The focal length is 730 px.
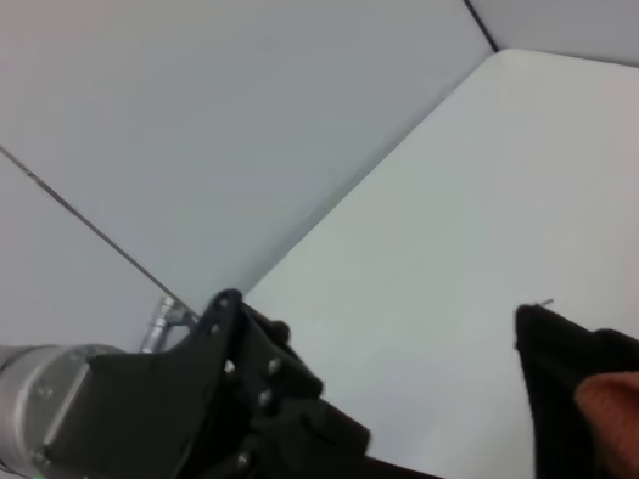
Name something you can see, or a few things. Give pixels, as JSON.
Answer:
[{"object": "bag", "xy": [566, 368]}]

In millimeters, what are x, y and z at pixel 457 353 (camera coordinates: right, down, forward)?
(92, 77, 499)

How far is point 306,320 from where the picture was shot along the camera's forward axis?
627 millimetres

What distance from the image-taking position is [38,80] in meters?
0.59

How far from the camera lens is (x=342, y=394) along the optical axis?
0.54 m

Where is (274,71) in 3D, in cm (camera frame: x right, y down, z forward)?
(-4.1, -15.3, 66.7)

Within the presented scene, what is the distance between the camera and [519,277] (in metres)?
0.51

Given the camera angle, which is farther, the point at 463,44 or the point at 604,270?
the point at 463,44

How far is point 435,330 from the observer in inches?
20.71

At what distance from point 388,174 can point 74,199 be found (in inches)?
11.32

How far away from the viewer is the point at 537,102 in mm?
635

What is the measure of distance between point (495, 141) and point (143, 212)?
12.53 inches

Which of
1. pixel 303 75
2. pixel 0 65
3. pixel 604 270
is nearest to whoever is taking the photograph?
pixel 604 270

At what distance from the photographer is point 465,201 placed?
1.981 feet

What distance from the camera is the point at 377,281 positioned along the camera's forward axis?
603 mm

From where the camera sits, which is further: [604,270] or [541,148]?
[541,148]

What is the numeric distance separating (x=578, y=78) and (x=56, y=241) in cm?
46.7

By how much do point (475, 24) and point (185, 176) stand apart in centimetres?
32.2
